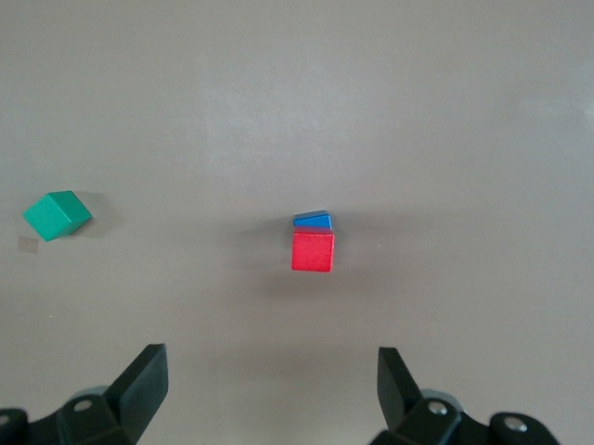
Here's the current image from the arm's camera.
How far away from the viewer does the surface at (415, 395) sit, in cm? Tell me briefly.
From where the picture was taken, the surface at (415, 395) is about 11.5 cm away.

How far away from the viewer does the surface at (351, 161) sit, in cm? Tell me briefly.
From where the picture was taken, the surface at (351, 161) is about 51.8 cm away.

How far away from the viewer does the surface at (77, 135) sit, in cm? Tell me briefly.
From where the picture was taken, the surface at (77, 135) is about 51.0 cm away.

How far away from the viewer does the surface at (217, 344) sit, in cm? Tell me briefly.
From where the picture was taken, the surface at (217, 344) is about 56.7 cm away.

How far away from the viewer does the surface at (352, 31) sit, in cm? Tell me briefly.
From where the picture was taken, the surface at (352, 31) is about 48.8 cm away.

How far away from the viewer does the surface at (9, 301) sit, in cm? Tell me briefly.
From where the picture was taken, the surface at (9, 301) is about 55.4 cm away.

